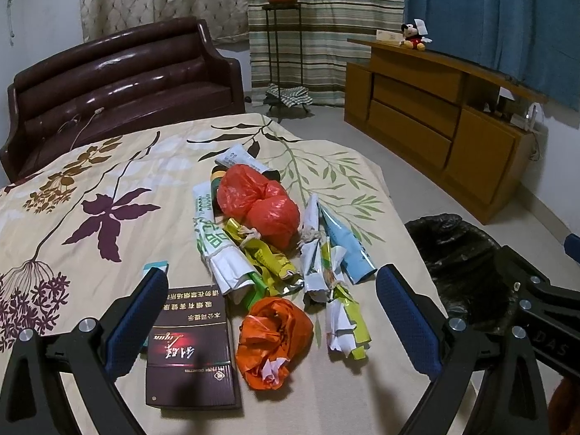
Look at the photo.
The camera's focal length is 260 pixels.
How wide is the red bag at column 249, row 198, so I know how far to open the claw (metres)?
0.047 metres or so.
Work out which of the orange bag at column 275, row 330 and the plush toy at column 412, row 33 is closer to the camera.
I'd say the orange bag.
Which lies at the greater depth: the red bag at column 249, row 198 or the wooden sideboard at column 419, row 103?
The wooden sideboard, by depth.
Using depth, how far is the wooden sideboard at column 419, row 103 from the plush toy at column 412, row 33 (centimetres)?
My estimate is 48.5 centimetres.
